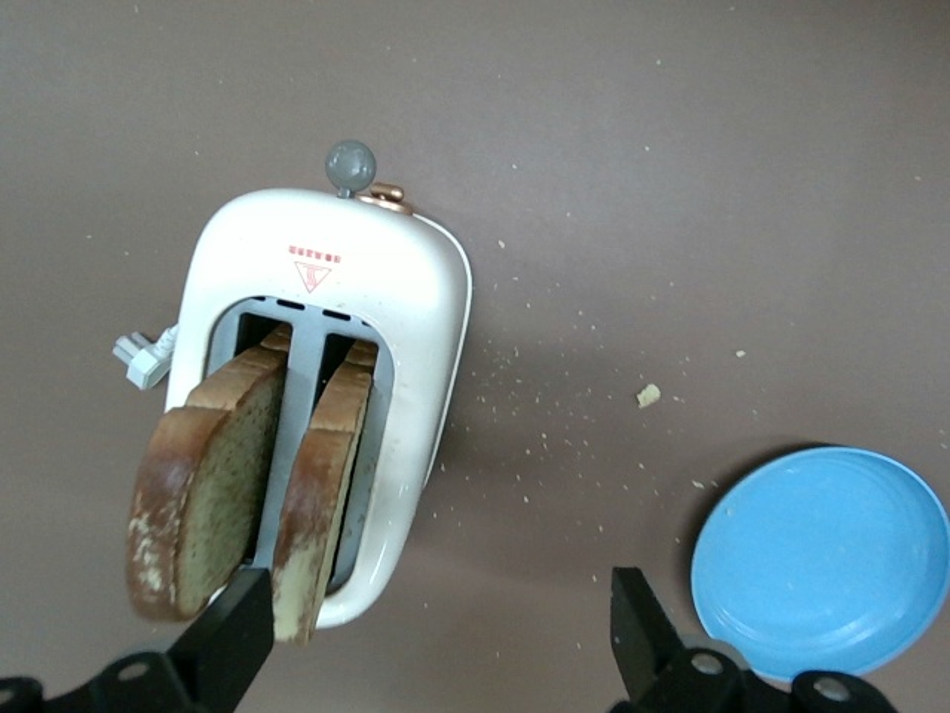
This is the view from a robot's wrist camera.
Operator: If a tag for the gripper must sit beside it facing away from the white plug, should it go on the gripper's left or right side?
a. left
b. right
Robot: b. right
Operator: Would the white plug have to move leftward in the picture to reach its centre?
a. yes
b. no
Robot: b. no
